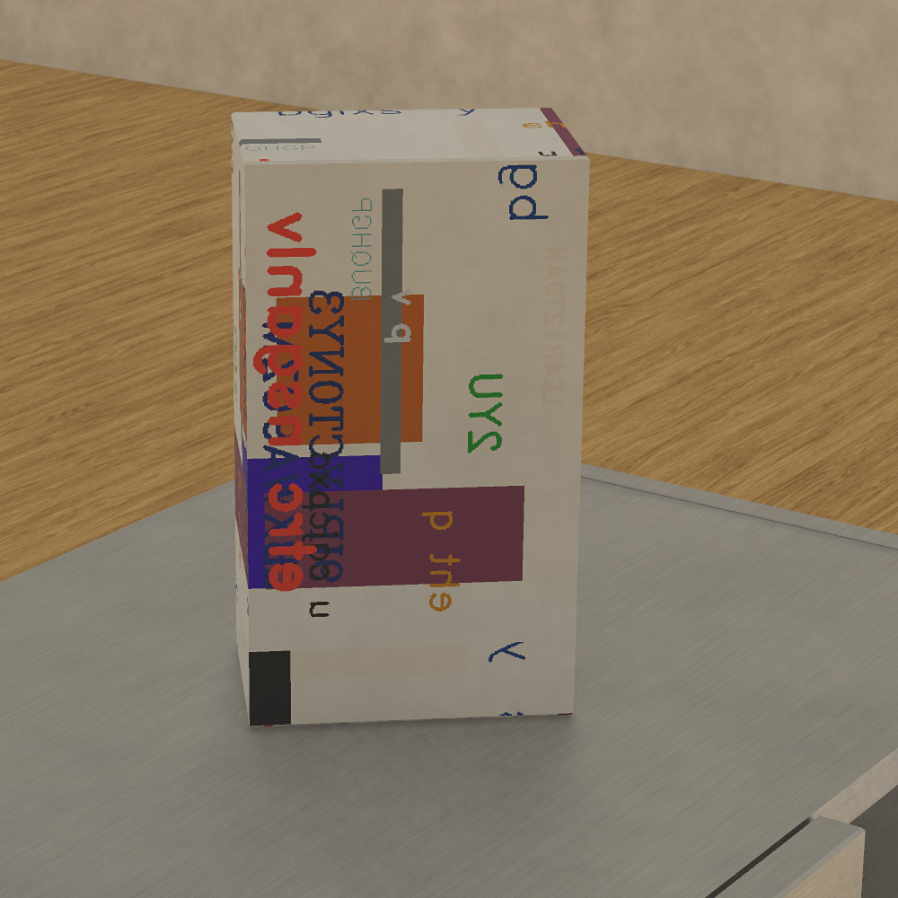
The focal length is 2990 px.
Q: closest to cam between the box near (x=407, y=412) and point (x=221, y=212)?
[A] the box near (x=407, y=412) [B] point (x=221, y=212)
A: A
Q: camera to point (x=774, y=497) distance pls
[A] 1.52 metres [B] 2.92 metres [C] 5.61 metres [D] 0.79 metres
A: B
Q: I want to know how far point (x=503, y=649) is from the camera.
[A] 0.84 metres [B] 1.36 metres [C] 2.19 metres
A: A
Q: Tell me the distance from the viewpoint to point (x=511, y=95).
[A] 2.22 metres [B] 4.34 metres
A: B
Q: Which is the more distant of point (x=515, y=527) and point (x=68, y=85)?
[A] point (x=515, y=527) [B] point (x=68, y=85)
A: B
